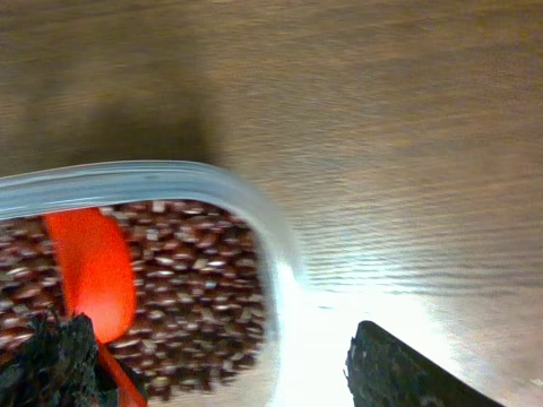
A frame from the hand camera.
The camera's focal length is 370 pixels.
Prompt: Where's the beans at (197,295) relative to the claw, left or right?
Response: left

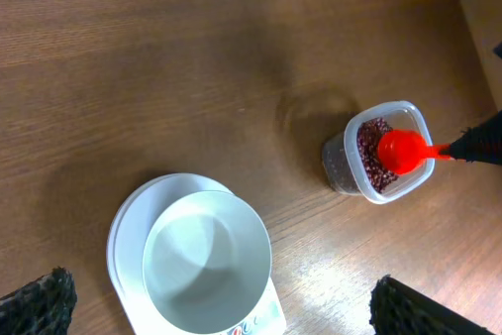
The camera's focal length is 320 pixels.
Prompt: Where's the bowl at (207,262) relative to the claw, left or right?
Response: left

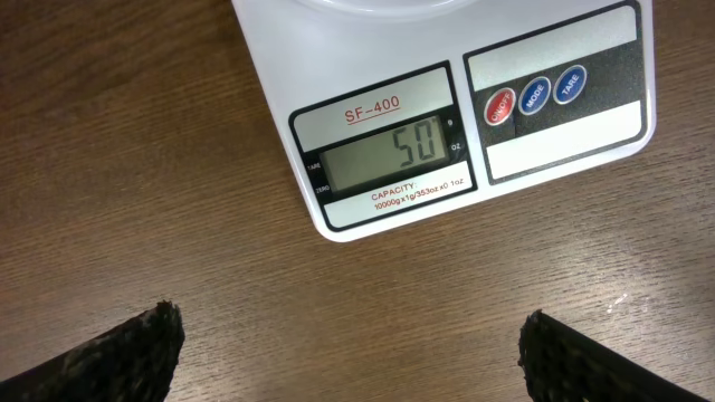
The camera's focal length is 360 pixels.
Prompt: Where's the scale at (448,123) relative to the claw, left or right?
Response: right

